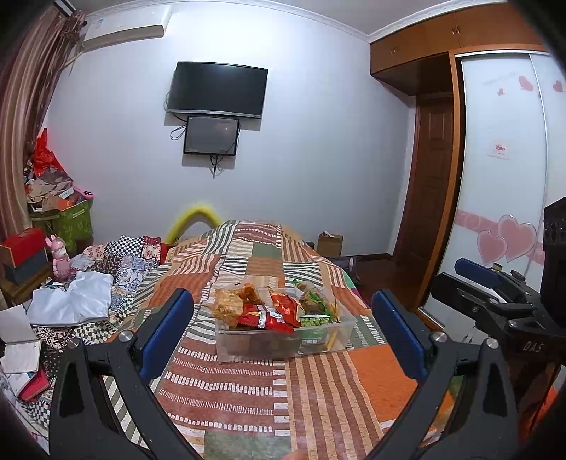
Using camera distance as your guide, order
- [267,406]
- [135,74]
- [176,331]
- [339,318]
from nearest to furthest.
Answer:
[176,331], [267,406], [339,318], [135,74]

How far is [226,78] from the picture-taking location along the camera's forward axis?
130.2cm

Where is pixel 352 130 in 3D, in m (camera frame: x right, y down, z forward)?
(0.651, -0.926, 1.831)

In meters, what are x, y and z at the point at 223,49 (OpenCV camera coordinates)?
(-0.487, -1.442, 1.260)

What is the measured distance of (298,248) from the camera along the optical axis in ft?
2.841

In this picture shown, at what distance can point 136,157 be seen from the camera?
1.331m

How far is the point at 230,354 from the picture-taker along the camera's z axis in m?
0.316

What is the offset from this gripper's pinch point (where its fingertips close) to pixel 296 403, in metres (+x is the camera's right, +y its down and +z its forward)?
(0.020, 0.221, 0.113)

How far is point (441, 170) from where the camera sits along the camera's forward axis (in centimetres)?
168.7

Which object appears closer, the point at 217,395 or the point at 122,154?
the point at 217,395

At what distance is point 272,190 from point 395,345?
1740mm

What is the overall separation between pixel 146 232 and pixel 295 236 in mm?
1253

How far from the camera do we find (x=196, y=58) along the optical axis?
1219 millimetres

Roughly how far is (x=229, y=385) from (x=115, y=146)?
1795 millimetres

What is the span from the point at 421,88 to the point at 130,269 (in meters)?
2.907

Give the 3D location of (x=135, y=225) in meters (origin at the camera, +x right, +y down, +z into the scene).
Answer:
(-1.203, -0.022, 1.472)

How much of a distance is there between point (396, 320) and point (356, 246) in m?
2.312

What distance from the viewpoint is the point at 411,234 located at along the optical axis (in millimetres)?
2107

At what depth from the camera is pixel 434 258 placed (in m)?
1.213

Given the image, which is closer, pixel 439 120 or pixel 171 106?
pixel 171 106

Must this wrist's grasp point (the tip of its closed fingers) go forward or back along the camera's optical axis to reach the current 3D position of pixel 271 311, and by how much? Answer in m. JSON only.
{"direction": "forward", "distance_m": 0.214}

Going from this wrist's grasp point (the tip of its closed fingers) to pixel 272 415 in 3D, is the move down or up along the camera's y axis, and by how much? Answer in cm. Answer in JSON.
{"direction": "down", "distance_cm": 22.4}

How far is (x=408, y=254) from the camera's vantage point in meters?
2.131

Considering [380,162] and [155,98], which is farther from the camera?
[380,162]

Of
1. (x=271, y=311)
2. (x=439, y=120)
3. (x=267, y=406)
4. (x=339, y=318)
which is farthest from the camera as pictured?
(x=439, y=120)

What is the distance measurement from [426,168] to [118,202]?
291.5 centimetres

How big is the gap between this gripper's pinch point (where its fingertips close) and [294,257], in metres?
0.661
